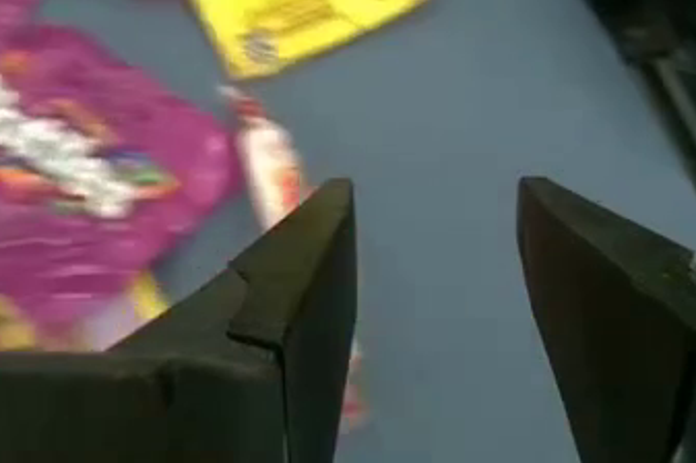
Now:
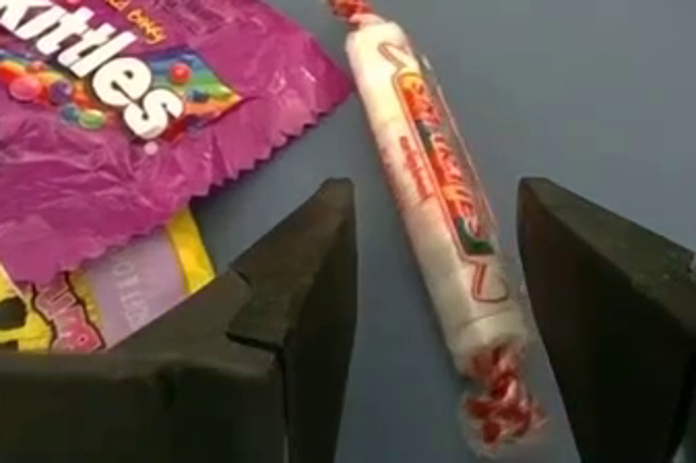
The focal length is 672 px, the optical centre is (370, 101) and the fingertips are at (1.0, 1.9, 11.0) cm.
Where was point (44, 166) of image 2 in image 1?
[36, 246]
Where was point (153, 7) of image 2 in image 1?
[101, 114]
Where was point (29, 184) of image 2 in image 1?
[28, 261]
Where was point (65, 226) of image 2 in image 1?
[57, 290]
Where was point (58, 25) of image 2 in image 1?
[30, 134]
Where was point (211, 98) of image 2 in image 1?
[154, 184]
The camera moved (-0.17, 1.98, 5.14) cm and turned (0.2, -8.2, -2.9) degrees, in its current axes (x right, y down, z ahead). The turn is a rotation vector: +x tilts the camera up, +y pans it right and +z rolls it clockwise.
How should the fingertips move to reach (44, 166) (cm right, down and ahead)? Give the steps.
In image 1: (36, 246)
Lens distortion: small
With the camera's turn undone = (36, 246) rotated by (-0.2, 8.2, 2.9) degrees = (142, 226)
Shift in x = 142 - 44 = 98 px
Pixels from centre = 142 - 370 = -228 px
Depth = (focal length * move right - pixels from centre * move ahead) / shift = (672 * (-0.17) - (-228) * 5.14) / 98 = (-114.24 - (-1171.92)) / 98 = 1057.68 / 98 = 10.8 cm
Right of the camera = (x - centre x) * depth / focal length = (44 - 370) * 10.8 / 672 = -5.2 cm
Down from the camera = (y - centre y) * depth / focal length = (166 - 101) * 10.8 / 672 = 1.0 cm
Offset = (right, down, depth) - fingertips = (-5.2, 1.0, 10.8) - (1.0, 1.9, 11.0) = (-6.2, -0.9, -0.2) cm
If I closed now, would that point be between the fingertips? no
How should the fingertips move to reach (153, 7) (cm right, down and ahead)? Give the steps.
In image 1: (101, 114)
Lens distortion: small
With the camera's turn undone = (101, 114) rotated by (-0.2, 8.2, 2.9) degrees = (207, 105)
Shift in y = 105 - 7 = 98 px
Pixels from centre = 105 - 101 = 4 px
Depth = (focal length * move down - pixels from centre * move ahead) / shift = (672 * 1.98 - 4 * 5.14) / 98 = (1330.56 - 20.56) / 98 = 1310 / 98 = 13.4 cm
Right of the camera = (x - centre x) * depth / focal length = (153 - 370) * 13.4 / 672 = -4.3 cm
Down from the camera = (y - centre y) * depth / focal length = (7 - 101) * 13.4 / 672 = -1.9 cm
Offset = (right, down, depth) - fingertips = (-4.3, -1.9, 13.4) - (1.0, 1.9, 11.0) = (-5.3, -3.8, 2.4) cm
If I closed now, would that point be between the fingertips? no
